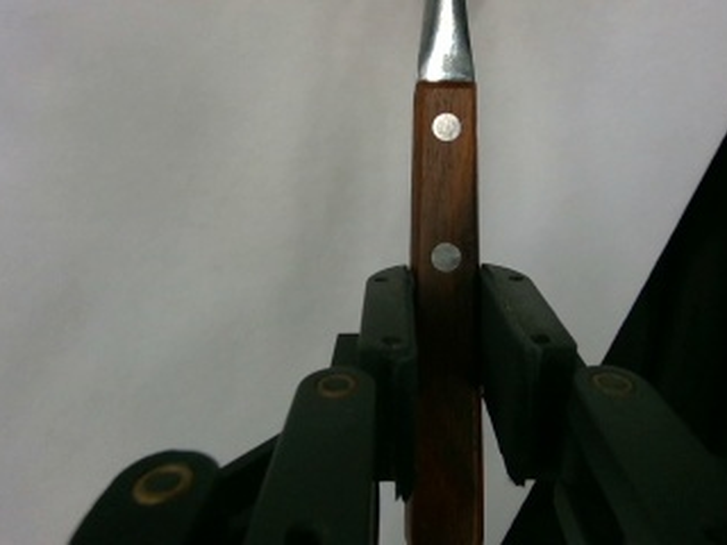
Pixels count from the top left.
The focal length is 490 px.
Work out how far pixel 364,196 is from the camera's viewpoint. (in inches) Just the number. 5.6
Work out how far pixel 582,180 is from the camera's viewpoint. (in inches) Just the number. 5.7
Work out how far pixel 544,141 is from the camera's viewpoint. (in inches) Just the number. 5.7
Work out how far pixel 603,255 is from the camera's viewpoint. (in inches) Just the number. 5.7
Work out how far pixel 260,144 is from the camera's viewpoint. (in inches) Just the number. 5.6
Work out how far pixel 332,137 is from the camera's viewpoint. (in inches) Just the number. 5.6
